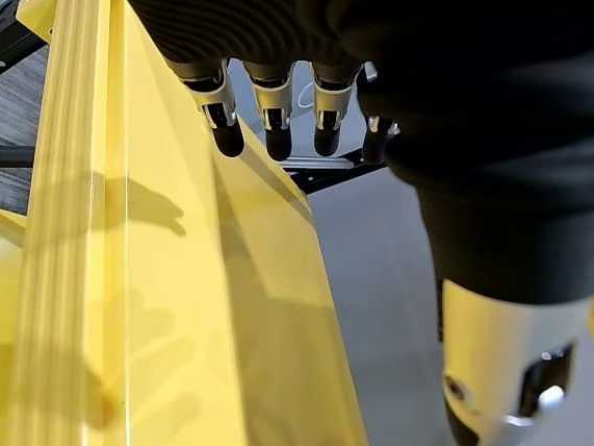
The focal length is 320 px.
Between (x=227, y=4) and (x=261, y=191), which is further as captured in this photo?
(x=261, y=191)

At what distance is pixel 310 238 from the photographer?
0.523 metres

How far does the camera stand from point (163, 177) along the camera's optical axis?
0.199 m

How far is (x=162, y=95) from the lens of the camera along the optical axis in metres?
0.231

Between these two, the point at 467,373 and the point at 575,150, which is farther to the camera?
the point at 467,373

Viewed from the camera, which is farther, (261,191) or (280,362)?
(261,191)

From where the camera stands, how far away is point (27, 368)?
0.413ft

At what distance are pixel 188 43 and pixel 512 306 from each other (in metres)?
0.099

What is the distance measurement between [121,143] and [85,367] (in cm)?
11.1

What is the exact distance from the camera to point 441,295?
0.072 metres

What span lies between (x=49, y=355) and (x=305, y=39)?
146 millimetres

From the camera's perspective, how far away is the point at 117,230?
0.493ft

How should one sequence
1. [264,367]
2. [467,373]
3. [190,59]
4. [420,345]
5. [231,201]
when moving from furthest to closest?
[420,345], [231,201], [264,367], [190,59], [467,373]

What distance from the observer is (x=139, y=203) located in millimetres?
169

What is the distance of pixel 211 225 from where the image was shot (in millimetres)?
237

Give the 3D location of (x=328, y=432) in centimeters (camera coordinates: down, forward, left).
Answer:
(20.1, 30.3, -3.0)

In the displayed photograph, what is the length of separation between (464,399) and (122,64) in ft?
0.762

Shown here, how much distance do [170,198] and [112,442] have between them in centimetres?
12.7

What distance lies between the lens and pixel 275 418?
8.74 inches

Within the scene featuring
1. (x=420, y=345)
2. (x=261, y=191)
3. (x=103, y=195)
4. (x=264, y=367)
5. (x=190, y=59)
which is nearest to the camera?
(x=190, y=59)

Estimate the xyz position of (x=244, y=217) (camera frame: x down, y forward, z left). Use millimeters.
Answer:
(-5, 300, 49)

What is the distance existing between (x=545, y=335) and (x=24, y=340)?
178 mm

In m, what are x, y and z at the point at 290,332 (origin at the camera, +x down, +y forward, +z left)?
(0.105, 0.305, 0.006)
